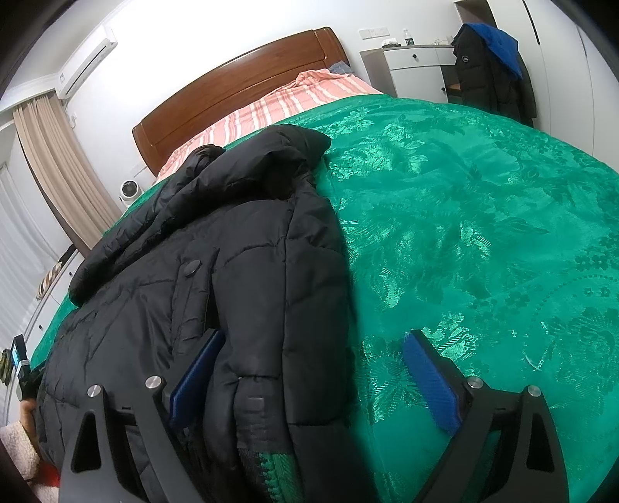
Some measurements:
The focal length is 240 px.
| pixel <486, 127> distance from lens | 8 in |
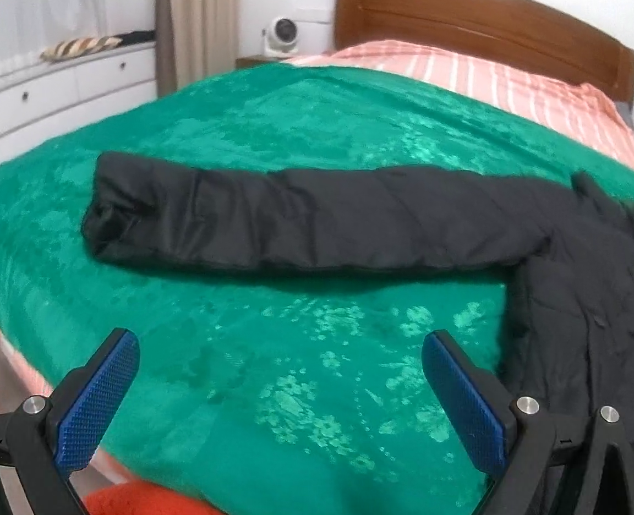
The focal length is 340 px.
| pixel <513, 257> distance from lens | 10 in |
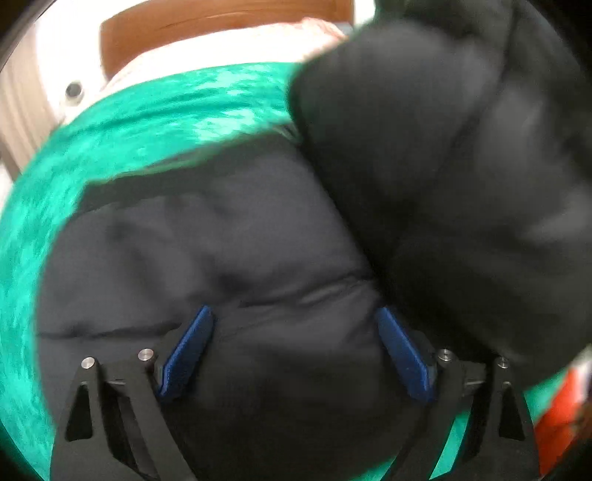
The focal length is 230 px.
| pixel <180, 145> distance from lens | 13 in |
